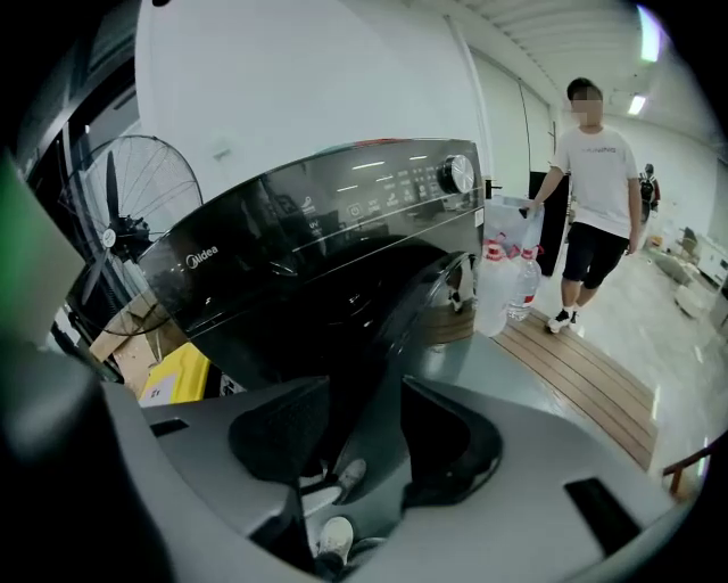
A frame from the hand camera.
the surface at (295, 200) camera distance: 16.4 cm
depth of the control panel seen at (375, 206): 20.0 cm
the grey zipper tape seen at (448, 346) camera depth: No grey zipper tape visible
